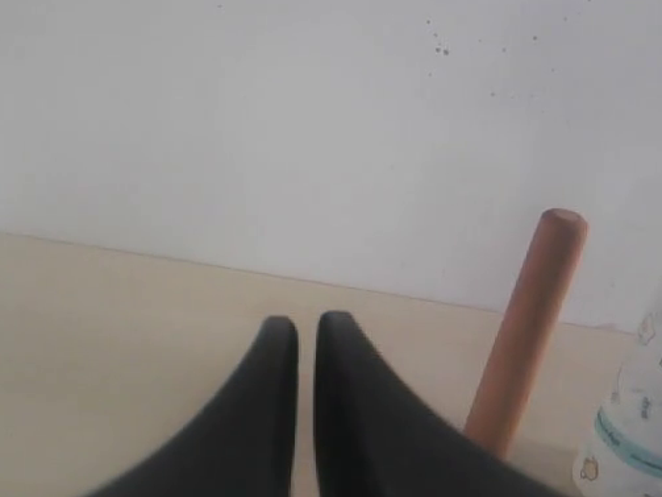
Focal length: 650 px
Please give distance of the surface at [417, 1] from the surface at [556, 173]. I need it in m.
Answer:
0.258
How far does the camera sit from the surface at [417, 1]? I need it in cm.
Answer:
69.4
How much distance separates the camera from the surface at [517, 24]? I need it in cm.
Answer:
69.9
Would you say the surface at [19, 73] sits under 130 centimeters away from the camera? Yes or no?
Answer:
yes
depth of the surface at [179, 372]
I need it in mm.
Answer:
671
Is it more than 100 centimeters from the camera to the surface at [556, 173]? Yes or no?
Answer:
no
